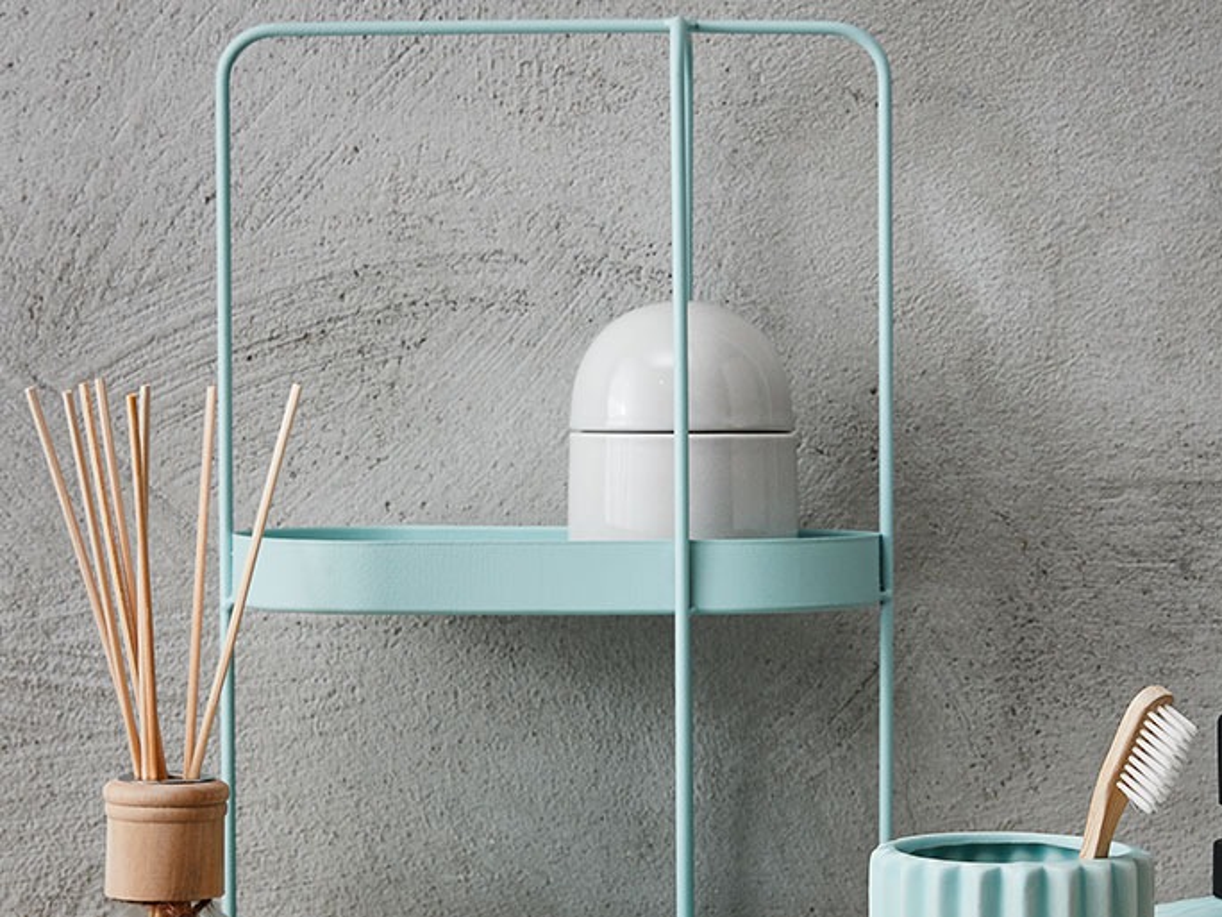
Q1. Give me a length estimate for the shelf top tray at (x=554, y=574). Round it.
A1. 19 cm

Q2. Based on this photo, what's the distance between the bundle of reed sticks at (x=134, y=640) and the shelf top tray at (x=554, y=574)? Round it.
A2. 12 cm

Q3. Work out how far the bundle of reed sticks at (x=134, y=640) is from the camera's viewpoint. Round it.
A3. 92 cm

